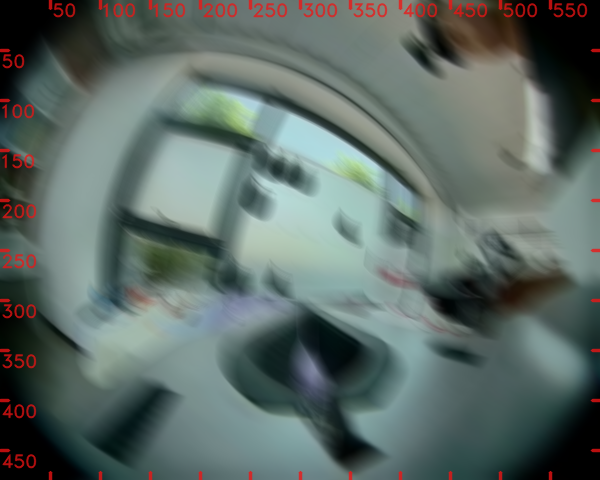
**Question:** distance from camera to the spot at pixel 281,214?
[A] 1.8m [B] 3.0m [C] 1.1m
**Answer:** [C]

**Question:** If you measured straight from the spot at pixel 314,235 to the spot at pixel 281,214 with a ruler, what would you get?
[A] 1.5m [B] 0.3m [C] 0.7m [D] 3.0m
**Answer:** [B]

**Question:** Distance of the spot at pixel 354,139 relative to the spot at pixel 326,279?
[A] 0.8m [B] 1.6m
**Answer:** [B]

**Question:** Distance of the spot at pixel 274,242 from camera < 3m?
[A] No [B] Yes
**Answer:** [B]

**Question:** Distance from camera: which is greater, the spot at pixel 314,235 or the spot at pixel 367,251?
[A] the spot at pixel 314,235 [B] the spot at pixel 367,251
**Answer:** [B]

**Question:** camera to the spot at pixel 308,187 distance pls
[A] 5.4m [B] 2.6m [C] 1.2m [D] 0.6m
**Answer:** [C]

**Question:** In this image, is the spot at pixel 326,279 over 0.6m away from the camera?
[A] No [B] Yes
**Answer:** [B]

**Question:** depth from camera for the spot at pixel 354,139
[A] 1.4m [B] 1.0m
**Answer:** [A]

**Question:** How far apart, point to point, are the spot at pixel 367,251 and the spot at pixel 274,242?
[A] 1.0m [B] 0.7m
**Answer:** [A]

